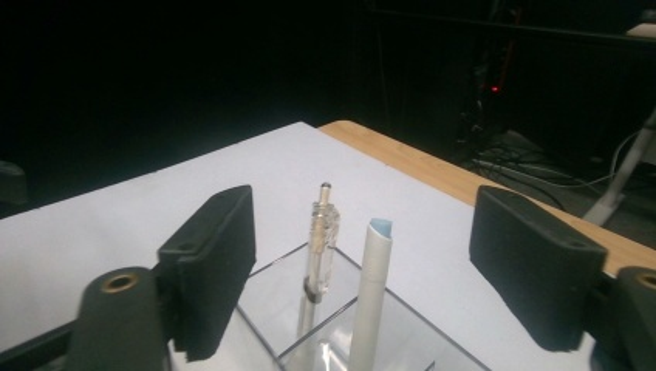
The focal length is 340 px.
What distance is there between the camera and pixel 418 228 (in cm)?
35.6

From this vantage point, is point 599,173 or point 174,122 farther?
point 599,173

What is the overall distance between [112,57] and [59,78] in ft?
0.296

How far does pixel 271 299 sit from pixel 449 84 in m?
1.580

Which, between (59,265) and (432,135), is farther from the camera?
(432,135)

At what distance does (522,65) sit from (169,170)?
72.03 inches

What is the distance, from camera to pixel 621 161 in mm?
1398

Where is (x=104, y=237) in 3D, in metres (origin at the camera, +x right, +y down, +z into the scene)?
(-0.233, 0.054, 0.347)

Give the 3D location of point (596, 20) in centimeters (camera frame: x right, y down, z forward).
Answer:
(105.0, -64.5, 130.8)

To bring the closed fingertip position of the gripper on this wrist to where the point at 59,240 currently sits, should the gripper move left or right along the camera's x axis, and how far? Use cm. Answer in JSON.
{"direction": "left", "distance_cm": 28.5}

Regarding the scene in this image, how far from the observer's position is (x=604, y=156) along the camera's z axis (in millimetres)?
1461

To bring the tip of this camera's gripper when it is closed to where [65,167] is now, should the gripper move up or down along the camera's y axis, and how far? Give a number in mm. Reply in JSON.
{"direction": "up", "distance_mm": 38}

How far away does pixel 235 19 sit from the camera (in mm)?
782

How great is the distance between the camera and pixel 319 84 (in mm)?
1078

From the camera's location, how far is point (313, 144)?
0.523 meters

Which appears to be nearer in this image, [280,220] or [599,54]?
[280,220]

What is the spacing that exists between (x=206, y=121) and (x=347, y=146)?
0.415 metres

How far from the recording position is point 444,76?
5.019 feet

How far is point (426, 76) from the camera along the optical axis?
4.925 ft

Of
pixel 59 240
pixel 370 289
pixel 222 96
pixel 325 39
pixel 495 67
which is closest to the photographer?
pixel 370 289

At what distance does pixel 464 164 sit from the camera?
1792 millimetres

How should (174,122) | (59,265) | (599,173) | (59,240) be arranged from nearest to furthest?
(59,265) < (59,240) < (174,122) < (599,173)

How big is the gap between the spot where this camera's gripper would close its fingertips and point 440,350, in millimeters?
86

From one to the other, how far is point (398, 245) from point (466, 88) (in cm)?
146.4

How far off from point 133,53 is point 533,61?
1.751 meters

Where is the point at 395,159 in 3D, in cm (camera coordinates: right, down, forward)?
(10.3, -3.9, 51.5)

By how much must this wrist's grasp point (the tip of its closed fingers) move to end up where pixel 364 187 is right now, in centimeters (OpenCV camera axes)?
(3.6, -0.3, 30.8)
